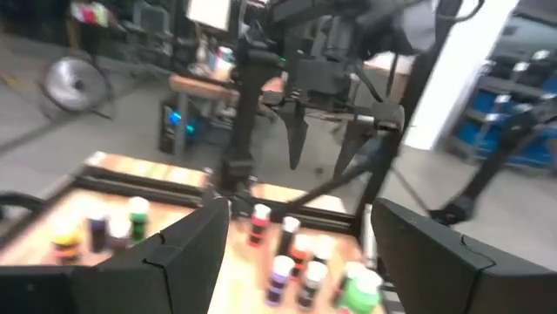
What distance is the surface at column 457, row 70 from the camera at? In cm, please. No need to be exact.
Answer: 375 centimeters or so.
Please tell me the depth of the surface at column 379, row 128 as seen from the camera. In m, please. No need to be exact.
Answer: Looks like 0.35 meters.
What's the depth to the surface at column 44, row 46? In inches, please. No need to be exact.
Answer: Approximately 178 inches.
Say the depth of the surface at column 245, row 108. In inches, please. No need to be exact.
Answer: I'd estimate 24 inches.
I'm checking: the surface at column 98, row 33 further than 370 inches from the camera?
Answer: no
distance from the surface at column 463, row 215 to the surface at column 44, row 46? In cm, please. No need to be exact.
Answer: Estimated: 606 centimeters.
